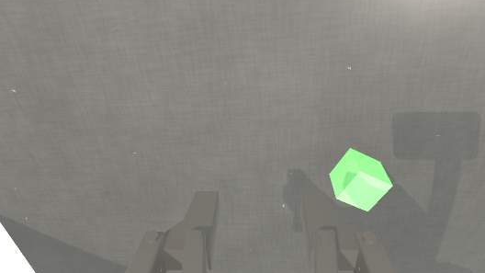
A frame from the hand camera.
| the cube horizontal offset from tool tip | right 68 millimetres |
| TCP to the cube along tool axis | 71 millimetres |
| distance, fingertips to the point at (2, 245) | 302 millimetres |
